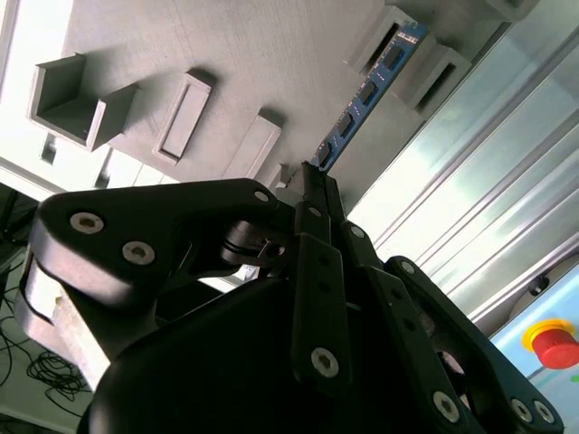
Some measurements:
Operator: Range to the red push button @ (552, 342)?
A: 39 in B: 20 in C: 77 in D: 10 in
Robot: D
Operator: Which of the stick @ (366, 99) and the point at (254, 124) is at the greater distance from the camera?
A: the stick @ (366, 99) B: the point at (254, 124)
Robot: B
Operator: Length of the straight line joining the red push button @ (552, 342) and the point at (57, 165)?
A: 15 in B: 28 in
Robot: A
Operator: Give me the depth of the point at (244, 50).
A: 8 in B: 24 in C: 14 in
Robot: A
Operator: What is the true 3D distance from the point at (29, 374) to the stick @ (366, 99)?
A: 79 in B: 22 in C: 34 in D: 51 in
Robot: A
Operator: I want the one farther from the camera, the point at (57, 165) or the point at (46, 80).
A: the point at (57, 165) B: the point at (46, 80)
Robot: A
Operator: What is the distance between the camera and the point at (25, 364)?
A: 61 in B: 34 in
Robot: A
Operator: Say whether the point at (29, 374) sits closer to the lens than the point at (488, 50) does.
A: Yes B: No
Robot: B
